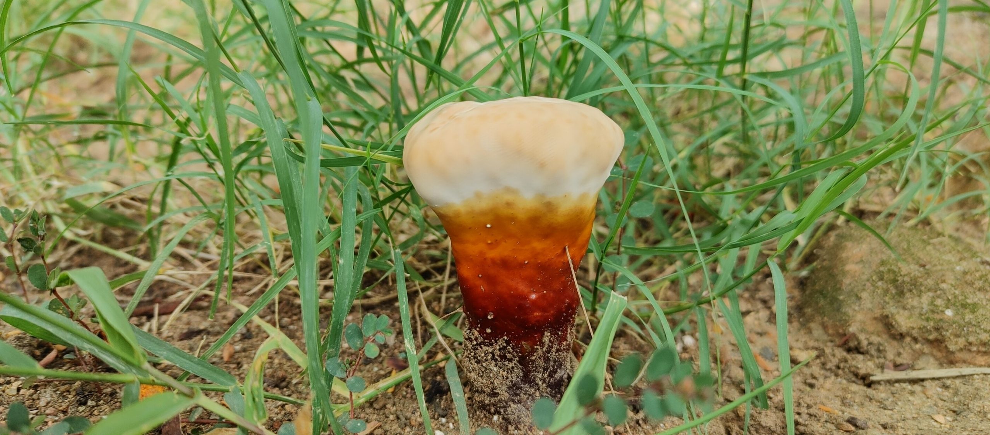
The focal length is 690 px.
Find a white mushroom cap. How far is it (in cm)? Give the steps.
Position in the image: (511, 149)
Edge pixels: (402, 155), (622, 143)
Size in the image = √((622 - 402)² + (155 - 143)²) = 220 px
Physical size ≈ 6.2 cm
Depth = focal length · physical size / size in the image = 690 · 6.2 / 220 = 19.4 cm
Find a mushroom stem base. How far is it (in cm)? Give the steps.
Position in the image: (517, 372)
Edge pixels: (467, 377), (575, 365)
Size in the image = √((575 - 467)² + (377 - 365)²) = 109 px
Physical size ≈ 3.8 cm
Depth = focal length · physical size / size in the image = 690 · 3.8 / 109 = 24.1 cm
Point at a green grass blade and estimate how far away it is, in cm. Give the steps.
Position in the image: (109, 312)
Edge pixels: (82, 268), (140, 365)
Size in the image = √((140 - 82)² + (365 - 268)²) = 113 px
Physical size ≈ 2.8 cm
Depth = focal length · physical size / size in the image = 690 · 2.8 / 113 = 17.1 cm
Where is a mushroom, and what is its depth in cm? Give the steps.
Position in the image: (515, 231)
Edge pixels: (512, 100), (521, 415)
Size in the image = √((521 - 512)² + (415 - 100)²) = 315 px
Physical size ≈ 9.5 cm
Depth = focal length · physical size / size in the image = 690 · 9.5 / 315 = 20.8 cm
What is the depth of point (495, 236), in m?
0.211
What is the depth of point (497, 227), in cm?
20.8
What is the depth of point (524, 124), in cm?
19.0
